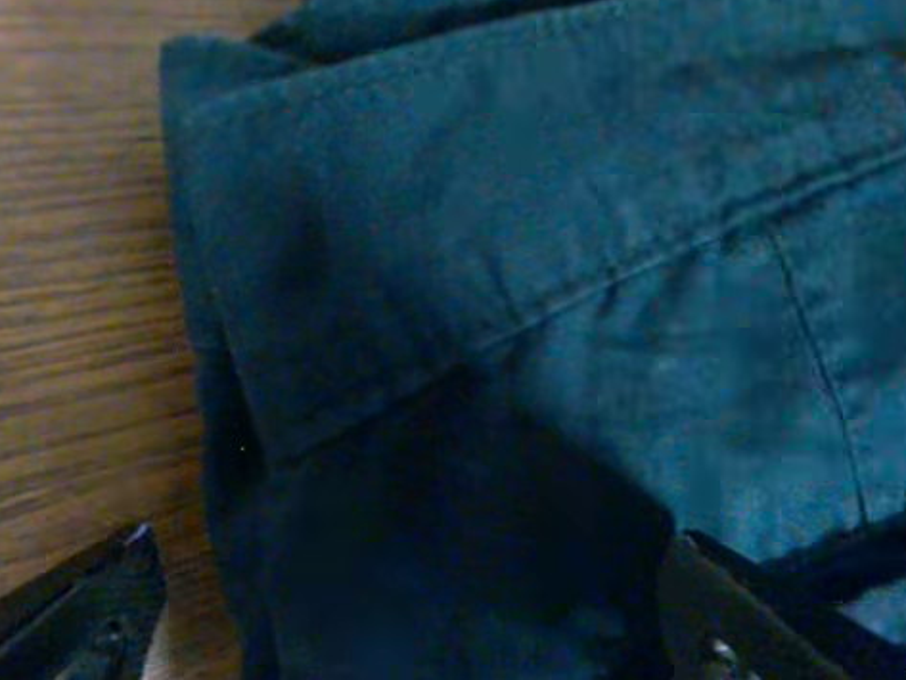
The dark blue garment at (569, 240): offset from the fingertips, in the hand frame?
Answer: 3.2 cm to the right, 3.7 cm up, 4.8 cm forward
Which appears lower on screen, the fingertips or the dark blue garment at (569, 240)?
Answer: the fingertips
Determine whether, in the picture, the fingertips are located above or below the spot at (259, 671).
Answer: above
